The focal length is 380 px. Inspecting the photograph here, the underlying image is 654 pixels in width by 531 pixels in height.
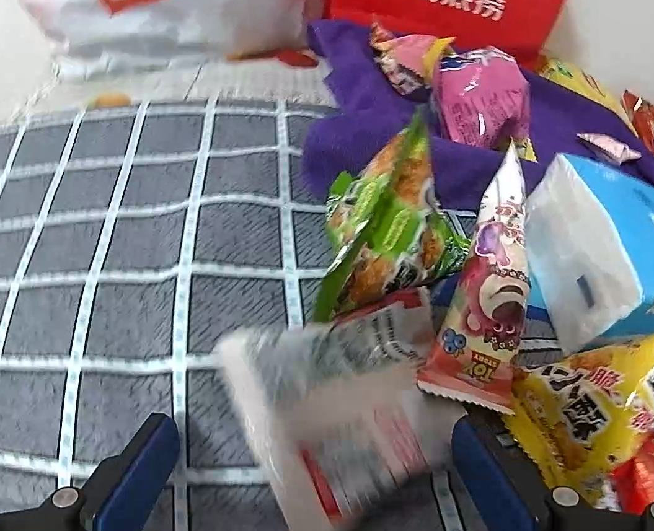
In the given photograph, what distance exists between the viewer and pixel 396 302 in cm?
12.5

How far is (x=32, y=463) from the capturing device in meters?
0.087

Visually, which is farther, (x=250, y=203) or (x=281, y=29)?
(x=281, y=29)

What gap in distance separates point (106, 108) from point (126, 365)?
17.3 centimetres

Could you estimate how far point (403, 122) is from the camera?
0.161m

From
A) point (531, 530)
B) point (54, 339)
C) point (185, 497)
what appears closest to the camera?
point (531, 530)

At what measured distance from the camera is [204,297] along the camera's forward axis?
0.138m

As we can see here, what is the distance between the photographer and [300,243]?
163 mm

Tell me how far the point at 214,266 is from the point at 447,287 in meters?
0.097

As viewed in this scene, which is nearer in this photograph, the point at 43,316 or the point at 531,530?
the point at 531,530

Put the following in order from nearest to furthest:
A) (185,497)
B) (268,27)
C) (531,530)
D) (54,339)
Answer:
(531,530) → (185,497) → (54,339) → (268,27)

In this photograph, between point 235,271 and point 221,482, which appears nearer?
point 221,482

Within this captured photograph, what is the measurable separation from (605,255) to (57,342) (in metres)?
0.222

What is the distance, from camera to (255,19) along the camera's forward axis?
0.906 feet

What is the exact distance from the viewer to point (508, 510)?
0.216 feet

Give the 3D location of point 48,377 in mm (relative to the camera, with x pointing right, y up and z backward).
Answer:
(-103, -37, -108)

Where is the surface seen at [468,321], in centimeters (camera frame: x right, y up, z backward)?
(4.7, -1.7, -11.9)

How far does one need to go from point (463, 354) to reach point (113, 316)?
0.417 ft

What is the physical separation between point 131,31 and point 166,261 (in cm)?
24.2

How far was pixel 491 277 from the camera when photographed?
122 mm

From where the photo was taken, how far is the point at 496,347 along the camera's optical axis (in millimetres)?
115

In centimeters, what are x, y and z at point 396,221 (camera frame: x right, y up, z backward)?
(2.2, 1.4, -11.8)

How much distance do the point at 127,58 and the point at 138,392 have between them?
29.9cm
